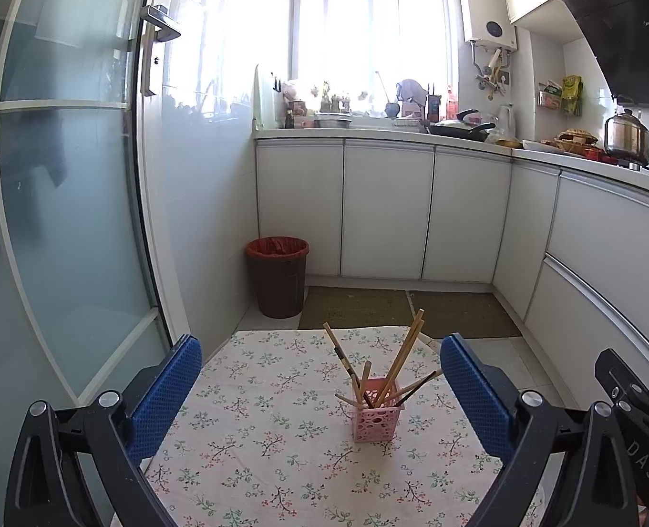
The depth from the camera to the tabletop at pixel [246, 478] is 361 millimetres.
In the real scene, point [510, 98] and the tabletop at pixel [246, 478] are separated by 2183 millimetres, point to point.
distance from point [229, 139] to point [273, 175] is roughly 335 millimetres
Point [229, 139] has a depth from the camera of 969 millimetres.
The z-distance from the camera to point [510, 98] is 1390 millimetres.
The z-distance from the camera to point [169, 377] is 82 millimetres.
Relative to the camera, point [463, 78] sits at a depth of 1426 millimetres.
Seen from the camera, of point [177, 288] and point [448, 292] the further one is point [448, 292].
